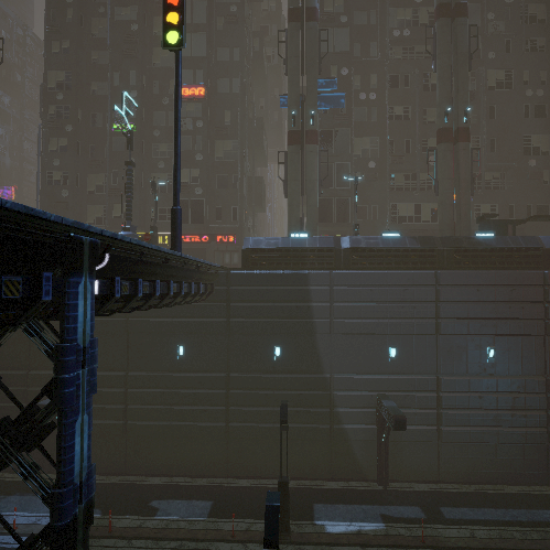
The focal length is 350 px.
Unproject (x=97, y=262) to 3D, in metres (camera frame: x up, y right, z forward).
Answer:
(0.29, -4.22, 8.53)

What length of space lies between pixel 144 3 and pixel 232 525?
135 ft

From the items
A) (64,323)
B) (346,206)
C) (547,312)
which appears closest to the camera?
(64,323)

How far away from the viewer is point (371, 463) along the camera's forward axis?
19.9 meters

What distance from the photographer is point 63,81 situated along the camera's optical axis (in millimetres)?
32519

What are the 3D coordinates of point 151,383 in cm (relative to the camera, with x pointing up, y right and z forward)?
(-631, -717, 2075)

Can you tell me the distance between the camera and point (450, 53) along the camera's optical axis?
81.0 ft

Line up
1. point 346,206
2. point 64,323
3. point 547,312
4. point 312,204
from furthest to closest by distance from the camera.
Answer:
point 346,206
point 312,204
point 547,312
point 64,323

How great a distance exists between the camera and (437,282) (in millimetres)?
20069

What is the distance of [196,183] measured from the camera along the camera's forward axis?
31273 mm

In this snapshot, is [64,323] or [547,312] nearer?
[64,323]

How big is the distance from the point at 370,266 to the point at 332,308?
341cm

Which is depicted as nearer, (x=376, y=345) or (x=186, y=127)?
(x=376, y=345)

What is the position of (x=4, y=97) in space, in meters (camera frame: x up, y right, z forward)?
(32.22, -48.93, 65.36)

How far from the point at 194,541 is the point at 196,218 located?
911 inches

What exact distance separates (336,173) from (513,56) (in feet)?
63.4

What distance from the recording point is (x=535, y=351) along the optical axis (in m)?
19.6

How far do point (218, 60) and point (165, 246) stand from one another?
1814 centimetres

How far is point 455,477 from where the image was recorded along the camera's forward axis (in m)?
19.6

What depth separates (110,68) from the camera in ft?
104

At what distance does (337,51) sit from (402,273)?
22417 millimetres

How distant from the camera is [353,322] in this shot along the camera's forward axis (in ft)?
66.0

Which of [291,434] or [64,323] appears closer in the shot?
[64,323]
